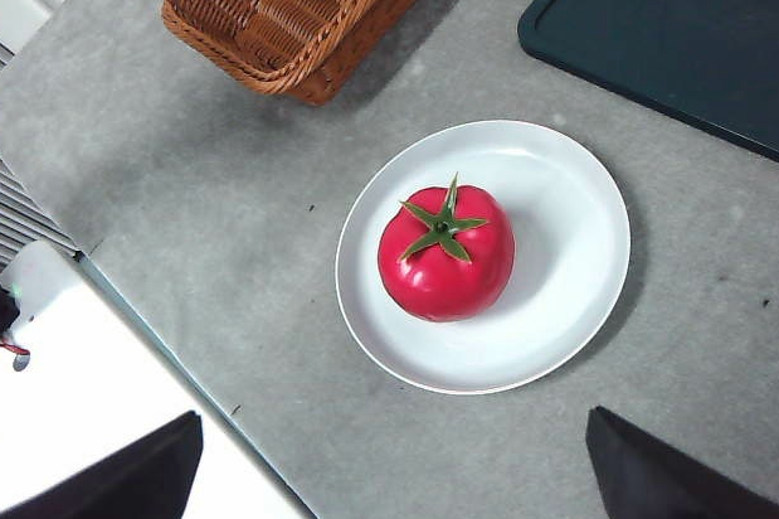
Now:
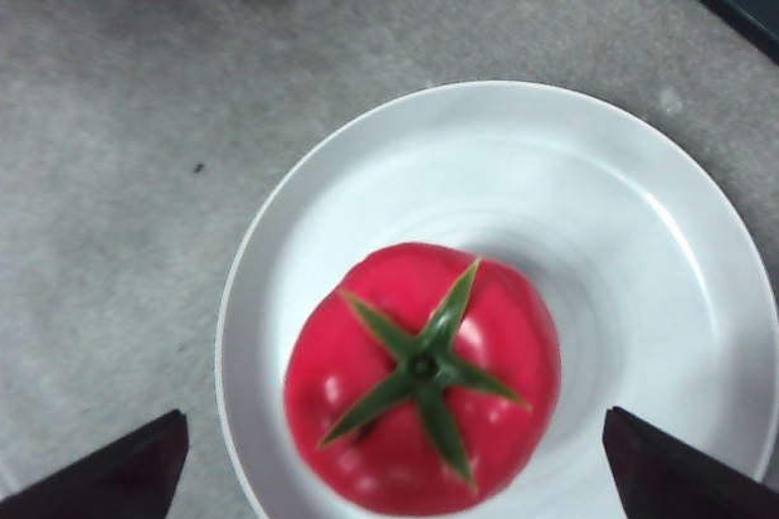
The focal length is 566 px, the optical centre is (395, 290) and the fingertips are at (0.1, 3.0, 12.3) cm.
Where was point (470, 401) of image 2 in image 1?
[466, 235]
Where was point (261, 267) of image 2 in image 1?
[354, 240]
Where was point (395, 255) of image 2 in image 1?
[423, 191]
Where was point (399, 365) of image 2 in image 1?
[430, 229]
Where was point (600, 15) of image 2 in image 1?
[517, 89]
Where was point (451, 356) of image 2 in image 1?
[454, 220]
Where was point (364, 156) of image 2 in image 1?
[403, 176]
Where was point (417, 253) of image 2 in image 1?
[433, 188]
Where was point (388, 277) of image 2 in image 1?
[420, 196]
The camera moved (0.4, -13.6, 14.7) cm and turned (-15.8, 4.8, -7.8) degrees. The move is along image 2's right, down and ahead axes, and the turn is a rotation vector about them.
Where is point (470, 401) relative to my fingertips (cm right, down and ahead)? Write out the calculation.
Match in image 1: (466, 235)
Lens distortion: small
Without the rotation = (466, 235) rotated by (15.8, -4.8, 7.8) degrees = (439, 78)
Disparity in y = 78 − 401 = -323 px
Pixels from centre = 78 − 290 = -212 px
Depth = (focal length × move down − pixels from centre × move ahead) ÷ disparity = (566 × (-13.6) − (-212) × 14.7) ÷ (-323) = (-7697.6 − (-3116.4)) ÷ (-323) = -4581.2 ÷ (-323) = 14.2 cm
Right of the camera = (x − centre x) × depth ÷ focal length = (470 − 395) × 14.2 ÷ 566 = 1.9 cm
Down from the camera = (y − centre y) × depth ÷ focal length = (401 − 290) × 14.2 ÷ 566 = 2.8 cm
From the fingertips = (right, down, depth) − fingertips = (1.9, 2.8, 14.2) − (0.1, 3.0, 12.3) = (1.8, -0.2, 1.9) cm
Between the fingers? no
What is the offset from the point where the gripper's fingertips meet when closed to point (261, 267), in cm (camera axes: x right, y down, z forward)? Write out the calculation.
Match in image 1: (354, 240)
Lens distortion: small
Without the rotation = (354, 240) rotated by (15.8, -4.8, 7.8) degrees = (320, 64)
Disparity in y = 64 − 267 = -203 px
Pixels from centre = 64 − 290 = -226 px
Depth = (focal length × move down − pixels from centre × move ahead) ÷ disparity = (566 × (-13.6) − (-226) × 14.7) ÷ (-203) = (-7697.6 − (-3322.2)) ÷ (-203) = -4375.4 ÷ (-203) = 21.6 cm
Right of the camera = (x − centre x) × depth ÷ focal length = (261 − 395) × 21.6 ÷ 566 = -5.1 cm
Down from the camera = (y − centre y) × depth ÷ focal length = (267 − 290) × 21.6 ÷ 566 = -0.9 cm
From the fingertips = (right, down, depth) − fingertips = (-5.1, -0.9, 21.6) − (0.1, 3.0, 12.3) = (-5.2, -3.9, 9.3) cm
Between the fingers? no
